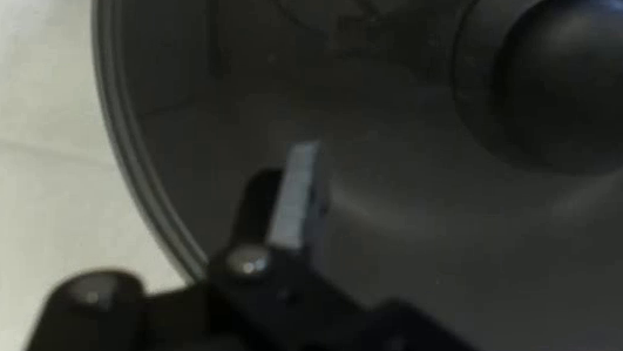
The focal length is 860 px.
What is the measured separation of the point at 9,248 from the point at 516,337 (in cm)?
23.1

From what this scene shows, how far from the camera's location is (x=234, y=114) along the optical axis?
9.78 inches

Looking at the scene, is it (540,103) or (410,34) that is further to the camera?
(410,34)

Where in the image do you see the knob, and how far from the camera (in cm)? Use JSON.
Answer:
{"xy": [591, 79], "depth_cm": 19.1}

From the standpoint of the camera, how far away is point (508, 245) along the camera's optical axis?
0.834 ft

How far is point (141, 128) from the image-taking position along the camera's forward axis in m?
0.255

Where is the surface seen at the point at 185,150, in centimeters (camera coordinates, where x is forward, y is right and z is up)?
(25.5, -3.6, 0.8)

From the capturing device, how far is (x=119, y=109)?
254mm

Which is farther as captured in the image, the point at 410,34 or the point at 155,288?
the point at 155,288

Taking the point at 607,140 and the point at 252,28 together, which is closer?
the point at 607,140

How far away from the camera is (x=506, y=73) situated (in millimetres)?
198

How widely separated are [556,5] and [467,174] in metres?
0.064

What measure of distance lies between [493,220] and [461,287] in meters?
0.024

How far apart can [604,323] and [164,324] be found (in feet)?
0.618

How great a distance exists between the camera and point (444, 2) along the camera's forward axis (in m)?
0.222

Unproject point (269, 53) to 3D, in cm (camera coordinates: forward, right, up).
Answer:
(23.9, -1.2, 3.4)

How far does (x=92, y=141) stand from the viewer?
37.3 centimetres

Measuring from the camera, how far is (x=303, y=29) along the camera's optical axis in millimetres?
234
